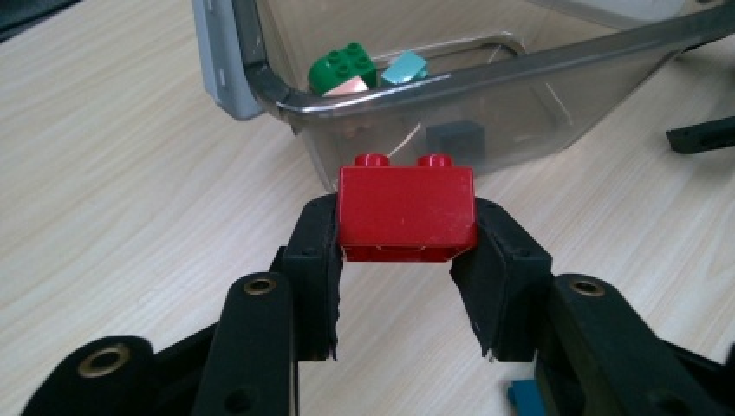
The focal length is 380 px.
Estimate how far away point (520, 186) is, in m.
0.27
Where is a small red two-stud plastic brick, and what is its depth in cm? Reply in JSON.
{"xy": [406, 217], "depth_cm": 9.1}
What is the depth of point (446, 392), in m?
0.22
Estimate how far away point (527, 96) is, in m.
0.18
